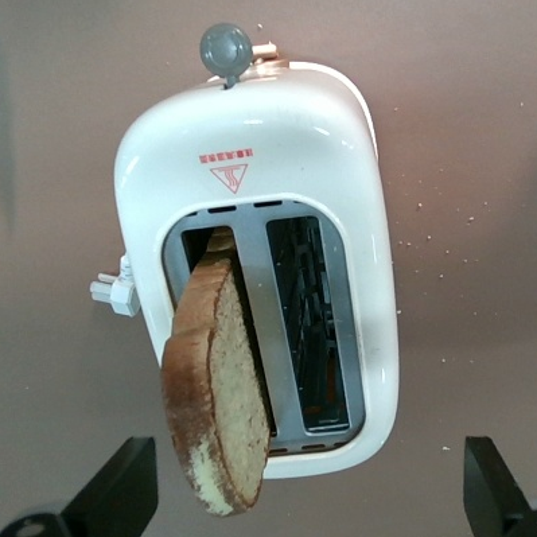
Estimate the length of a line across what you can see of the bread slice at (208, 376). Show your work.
Actual span ≈ 10.5 cm
Edge pixels: (189, 280), (236, 512)
Span in pixels = √((236 − 189)² + (512 − 280)²) = 237 px
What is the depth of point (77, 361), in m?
0.460
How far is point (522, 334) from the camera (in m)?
0.455
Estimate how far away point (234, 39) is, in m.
0.235
